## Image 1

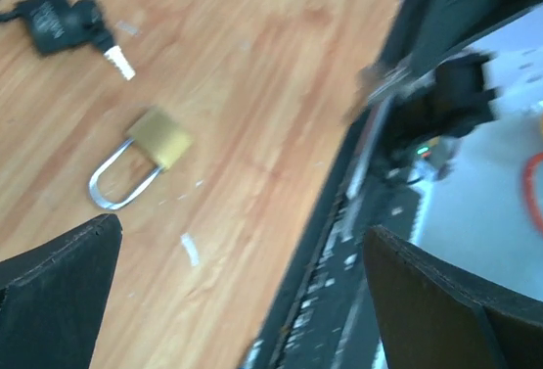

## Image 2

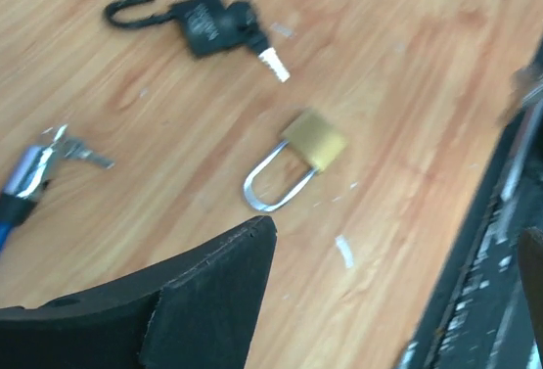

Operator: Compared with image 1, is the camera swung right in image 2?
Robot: no
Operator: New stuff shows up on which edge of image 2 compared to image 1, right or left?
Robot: left
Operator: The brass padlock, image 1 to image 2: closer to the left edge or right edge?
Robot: right edge
